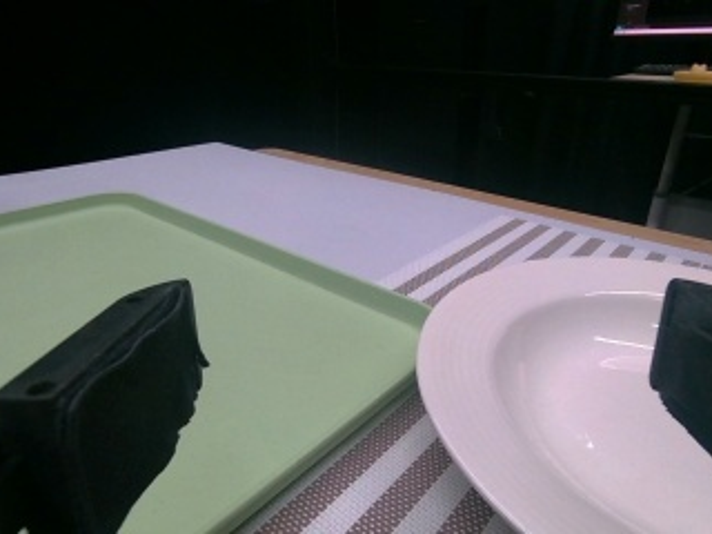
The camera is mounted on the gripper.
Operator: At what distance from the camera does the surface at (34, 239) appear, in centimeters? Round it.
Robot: 39 centimeters
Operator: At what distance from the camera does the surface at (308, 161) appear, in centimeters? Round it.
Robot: 71 centimeters
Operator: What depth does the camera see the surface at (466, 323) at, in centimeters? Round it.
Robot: 21 centimeters
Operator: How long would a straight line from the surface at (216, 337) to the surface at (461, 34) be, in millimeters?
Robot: 1577 millimeters
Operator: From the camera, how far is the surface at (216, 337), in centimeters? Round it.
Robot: 26 centimeters
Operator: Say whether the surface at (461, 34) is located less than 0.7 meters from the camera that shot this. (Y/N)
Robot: N
